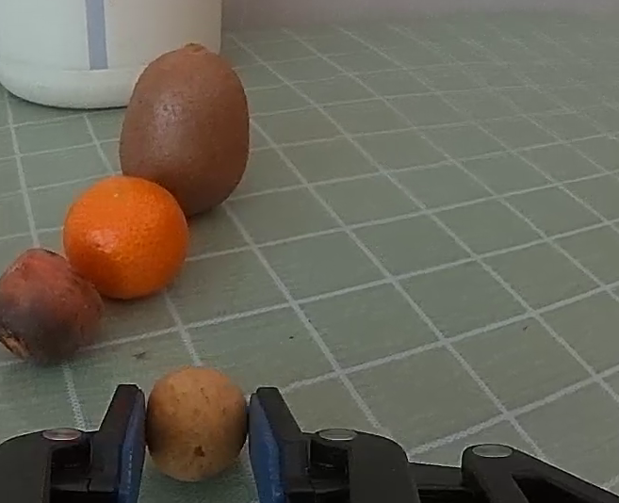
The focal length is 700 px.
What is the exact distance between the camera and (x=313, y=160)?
0.987 ft

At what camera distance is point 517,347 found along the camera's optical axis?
213mm

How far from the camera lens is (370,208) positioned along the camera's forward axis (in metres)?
0.272

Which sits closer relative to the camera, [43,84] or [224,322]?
[224,322]

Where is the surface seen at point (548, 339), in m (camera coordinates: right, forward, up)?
(0.077, 0.216, -0.028)

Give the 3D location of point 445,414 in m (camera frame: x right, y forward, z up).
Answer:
(0.038, 0.187, -0.044)

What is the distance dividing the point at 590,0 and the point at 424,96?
33.1 centimetres

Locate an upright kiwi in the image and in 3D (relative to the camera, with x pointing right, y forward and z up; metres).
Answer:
(186,129), at (-0.041, 0.230, 0.041)

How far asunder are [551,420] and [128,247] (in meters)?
0.131

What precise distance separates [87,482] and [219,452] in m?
0.044

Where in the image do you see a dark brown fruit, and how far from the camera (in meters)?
(44, 303), 0.175 meters

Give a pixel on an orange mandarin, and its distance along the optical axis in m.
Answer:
(124,237), 0.199 m

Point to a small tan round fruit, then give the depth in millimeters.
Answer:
[195, 421], 133 millimeters

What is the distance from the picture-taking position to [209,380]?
0.455 feet

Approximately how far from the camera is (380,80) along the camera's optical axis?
0.384 m

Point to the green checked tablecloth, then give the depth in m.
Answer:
[529,264], 0.250 m

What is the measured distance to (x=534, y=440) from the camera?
0.592 ft

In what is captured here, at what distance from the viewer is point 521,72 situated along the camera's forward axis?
16.63 inches

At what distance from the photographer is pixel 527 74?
41.9 cm

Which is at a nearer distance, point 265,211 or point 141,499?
point 141,499

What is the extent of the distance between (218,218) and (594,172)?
0.600 ft

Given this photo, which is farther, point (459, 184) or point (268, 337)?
point (459, 184)
